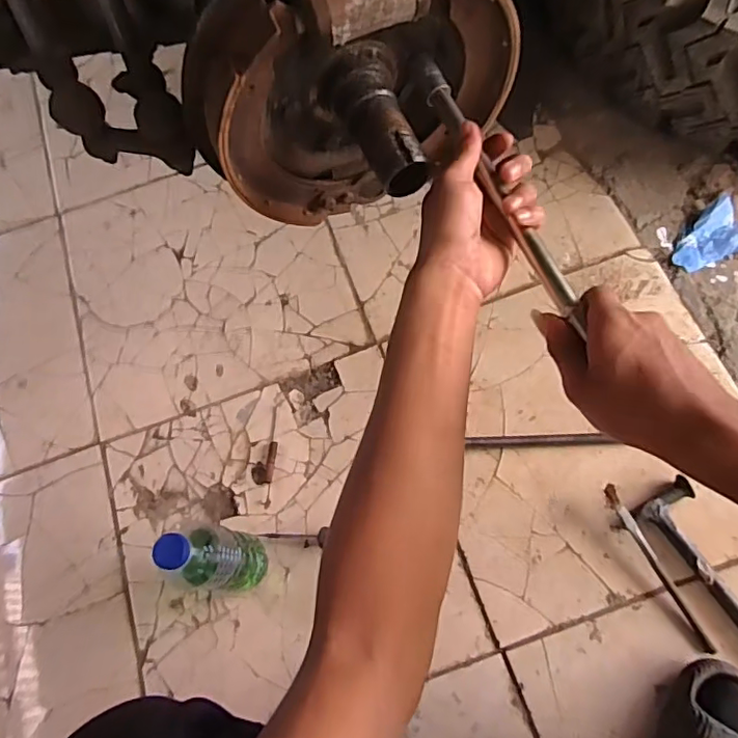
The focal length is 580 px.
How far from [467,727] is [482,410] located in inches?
13.67

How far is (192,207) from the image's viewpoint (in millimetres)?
871

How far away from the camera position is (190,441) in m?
0.762

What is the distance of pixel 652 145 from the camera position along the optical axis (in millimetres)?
859

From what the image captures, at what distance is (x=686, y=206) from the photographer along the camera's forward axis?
2.675 feet

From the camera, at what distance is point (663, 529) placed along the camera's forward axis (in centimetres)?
65.7

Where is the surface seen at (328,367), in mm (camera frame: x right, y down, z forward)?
(-56, -2, 788)

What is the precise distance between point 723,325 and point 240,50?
2.194 ft

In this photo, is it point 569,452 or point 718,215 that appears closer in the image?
point 569,452

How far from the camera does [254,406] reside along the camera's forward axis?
2.539 ft

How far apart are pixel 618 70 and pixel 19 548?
101.5cm

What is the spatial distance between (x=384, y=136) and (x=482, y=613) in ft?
1.704

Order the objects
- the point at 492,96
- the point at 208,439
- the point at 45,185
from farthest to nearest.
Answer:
the point at 45,185 > the point at 208,439 > the point at 492,96

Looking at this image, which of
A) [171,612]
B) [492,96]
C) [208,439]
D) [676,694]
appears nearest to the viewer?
[492,96]

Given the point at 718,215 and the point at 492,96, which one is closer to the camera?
the point at 492,96

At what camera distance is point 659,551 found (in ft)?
2.144

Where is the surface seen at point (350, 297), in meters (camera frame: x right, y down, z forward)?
(-0.027, -0.101, 0.813)

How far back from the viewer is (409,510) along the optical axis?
0.363 m

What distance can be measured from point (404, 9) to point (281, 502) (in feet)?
1.812

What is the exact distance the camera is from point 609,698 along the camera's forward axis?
0.622 metres

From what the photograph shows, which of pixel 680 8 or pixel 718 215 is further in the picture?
pixel 718 215

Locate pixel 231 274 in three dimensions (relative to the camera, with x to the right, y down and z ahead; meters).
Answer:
(-0.202, -0.139, 0.845)

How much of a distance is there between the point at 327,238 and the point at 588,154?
0.416 meters
